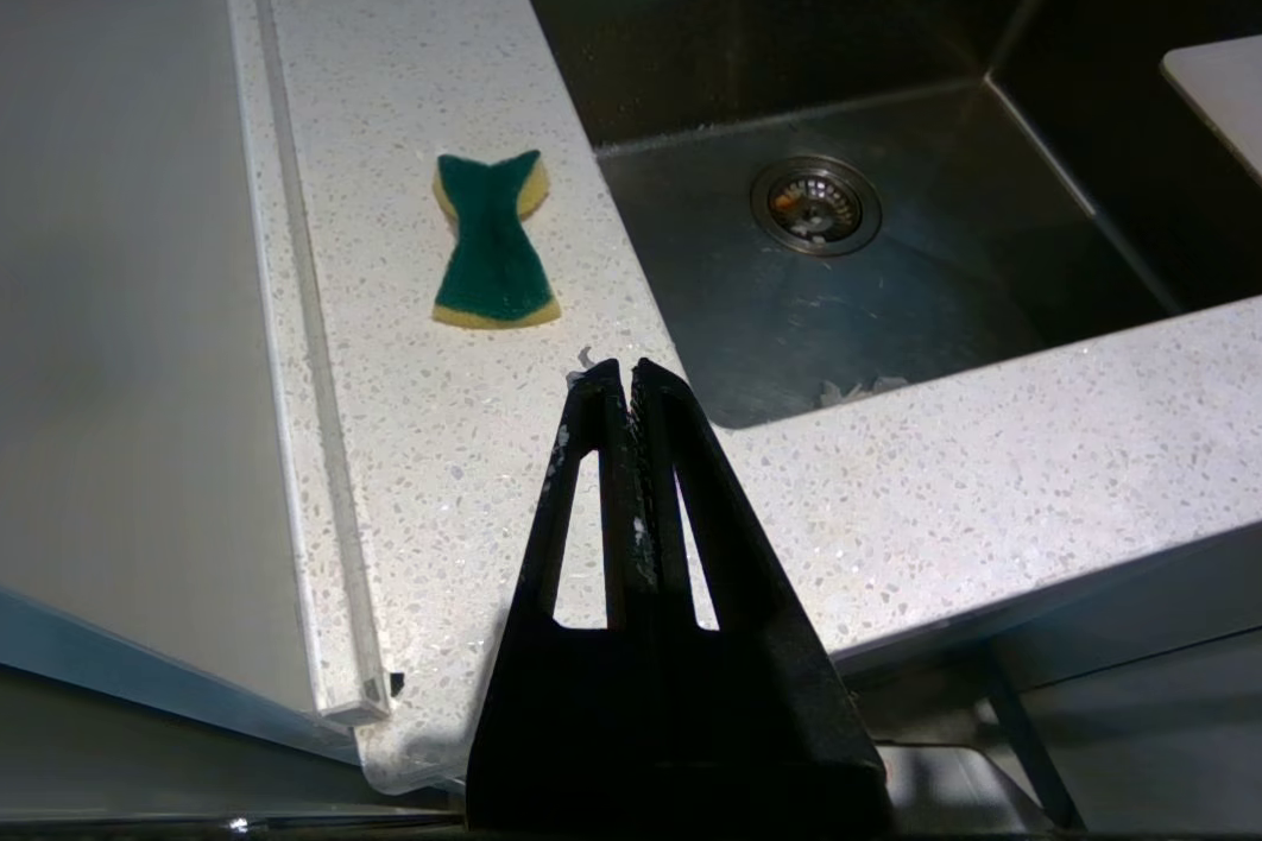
Question: Which would a tape measure from the camera show a smaller reading for, the sink drain or the sponge? Answer in JSON.
Answer: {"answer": "the sponge"}

Question: If the sponge were nudged slightly to the right from the camera's view, would the sponge and the sink drain end up closer together or further apart? Answer in JSON.
Answer: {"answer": "closer together"}

Question: If the sponge and the sink drain swapped places, which way would the sponge have to move across the image, left or right? Answer in JSON.
Answer: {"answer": "right"}

